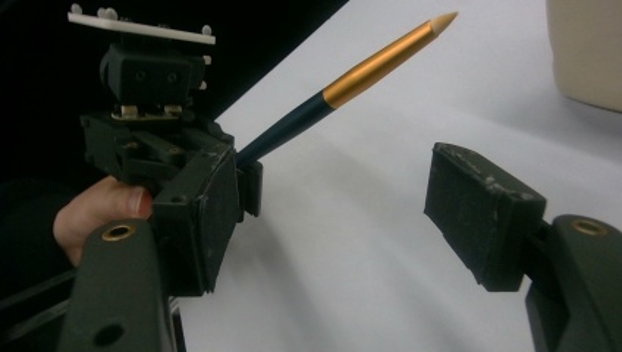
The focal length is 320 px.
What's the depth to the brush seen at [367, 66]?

Approx. 3.5 inches.

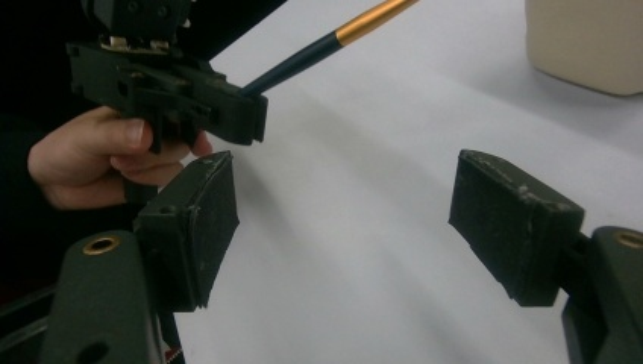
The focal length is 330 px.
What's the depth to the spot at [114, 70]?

Approx. 7.2 inches.

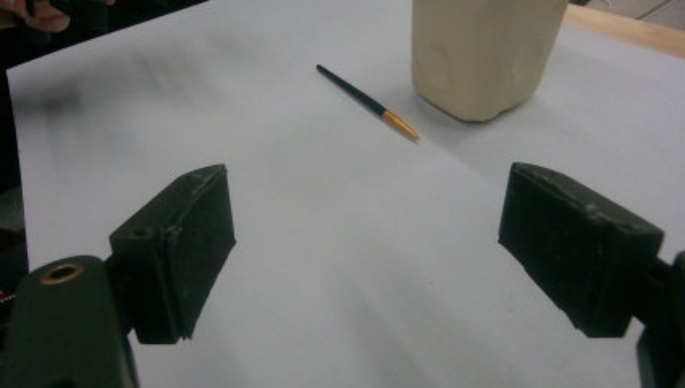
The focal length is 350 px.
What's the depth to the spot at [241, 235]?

Approx. 8.8 inches.

